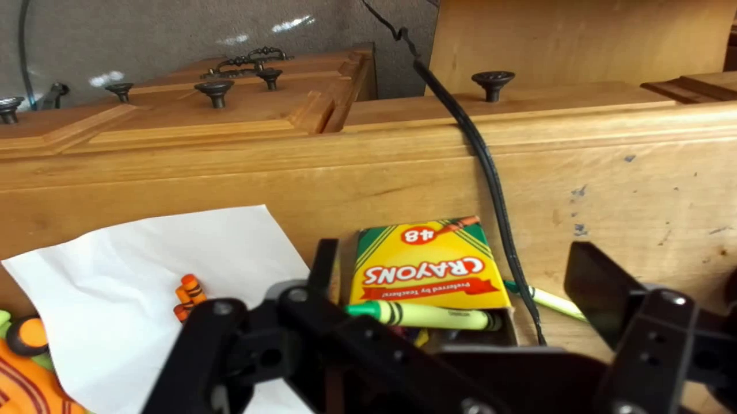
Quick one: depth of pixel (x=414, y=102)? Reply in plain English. It's 32.8 cm away.
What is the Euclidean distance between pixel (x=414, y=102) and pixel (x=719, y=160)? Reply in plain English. About 19.4 cm.
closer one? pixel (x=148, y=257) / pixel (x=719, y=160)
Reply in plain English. Closer: pixel (x=719, y=160)
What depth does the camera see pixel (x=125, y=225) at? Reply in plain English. Estimated at 26.2 cm.
